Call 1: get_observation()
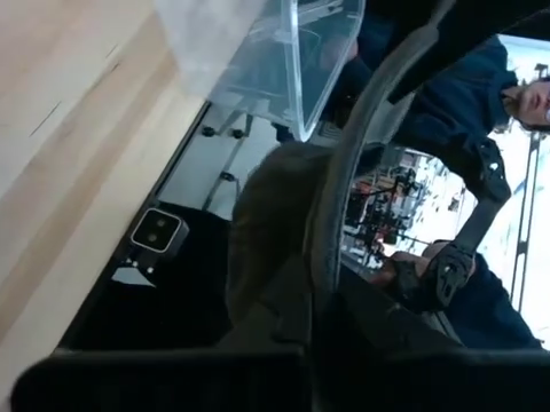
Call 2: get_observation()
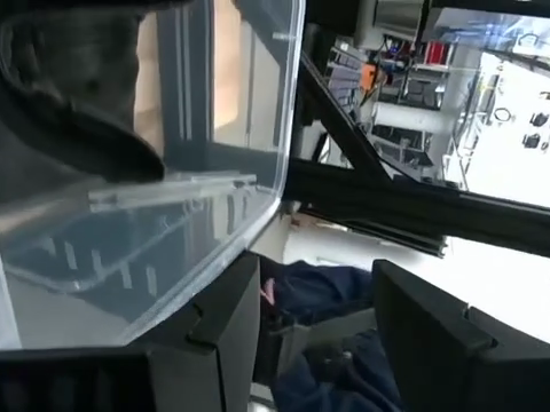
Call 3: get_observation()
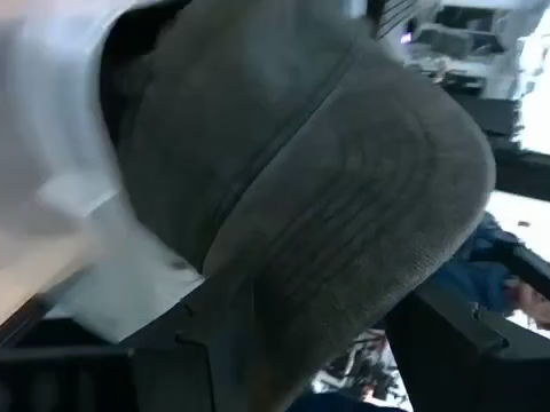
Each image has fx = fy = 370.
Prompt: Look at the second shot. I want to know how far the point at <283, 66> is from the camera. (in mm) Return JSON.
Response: {"estimate_mm": 293}

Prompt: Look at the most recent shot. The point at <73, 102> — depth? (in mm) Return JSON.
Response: {"estimate_mm": 87}

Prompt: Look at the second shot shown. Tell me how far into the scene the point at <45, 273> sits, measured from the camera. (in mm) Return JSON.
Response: {"estimate_mm": 277}

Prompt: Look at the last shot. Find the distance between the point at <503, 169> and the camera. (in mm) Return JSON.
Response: {"estimate_mm": 322}

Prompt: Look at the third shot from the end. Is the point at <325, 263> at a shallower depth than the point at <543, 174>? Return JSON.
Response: {"estimate": true}

